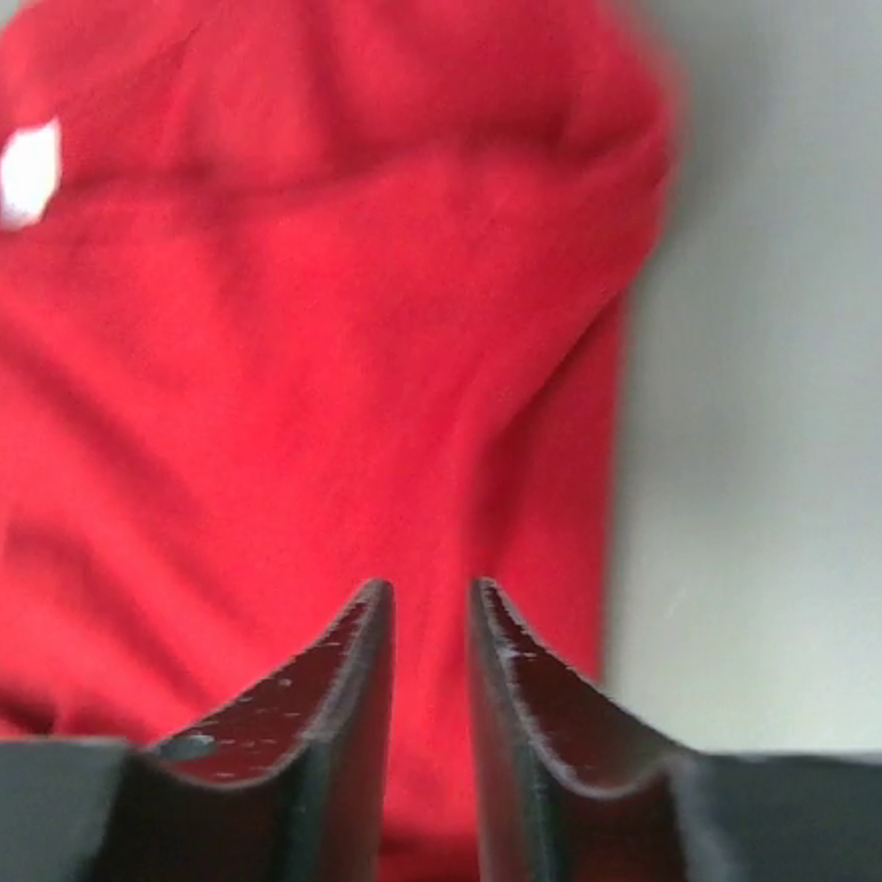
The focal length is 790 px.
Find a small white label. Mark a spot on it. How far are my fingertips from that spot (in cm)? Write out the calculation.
Where the fingertips would meet: at (428, 596), depth ≈ 14.9 cm
Small white label: at (31, 155), depth ≈ 21.1 cm
Forward = object depth - fingertip depth = 21.1 - 14.9 = 6.2 cm
Right of the fingertips ≈ -10.9 cm
Down from the fingertips ≈ -11.1 cm
Distance = √(forward² + right² + down²) = √(6.2² + (-10.9)² + (-11.1)²) = 16.7 cm
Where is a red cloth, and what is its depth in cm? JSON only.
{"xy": [294, 352], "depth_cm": 18.6}
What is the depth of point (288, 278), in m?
0.18
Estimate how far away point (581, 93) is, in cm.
14.2
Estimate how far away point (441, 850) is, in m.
0.21
